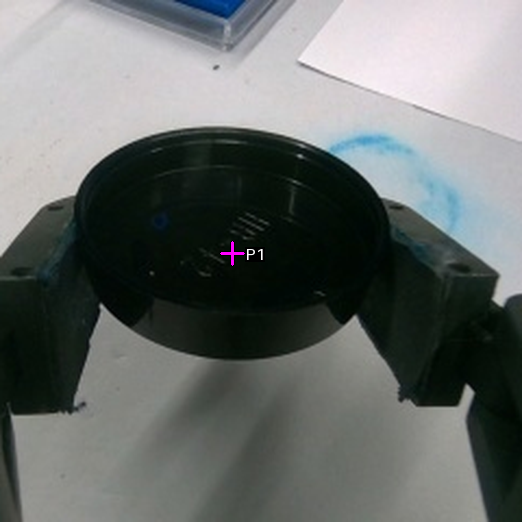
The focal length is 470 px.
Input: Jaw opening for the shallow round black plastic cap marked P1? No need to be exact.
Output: My estimate is 6 cm.
